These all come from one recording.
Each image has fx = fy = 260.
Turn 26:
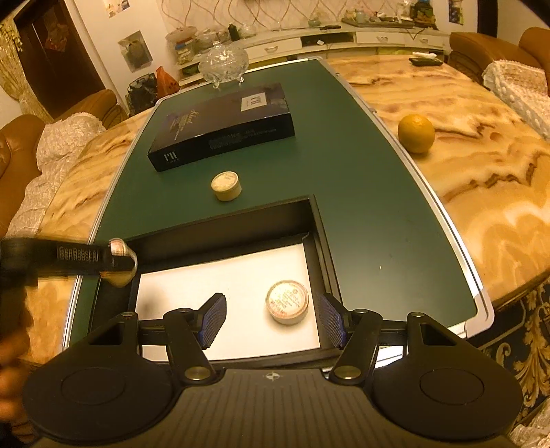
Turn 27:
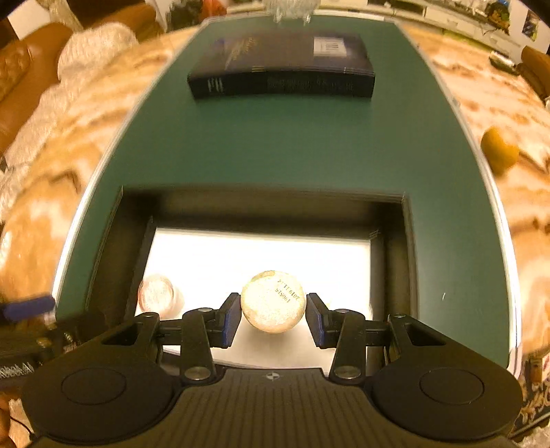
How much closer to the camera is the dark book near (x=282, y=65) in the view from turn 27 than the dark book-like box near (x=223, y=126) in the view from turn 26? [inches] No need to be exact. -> 4
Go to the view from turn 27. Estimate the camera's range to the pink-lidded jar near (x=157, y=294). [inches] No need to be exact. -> 8
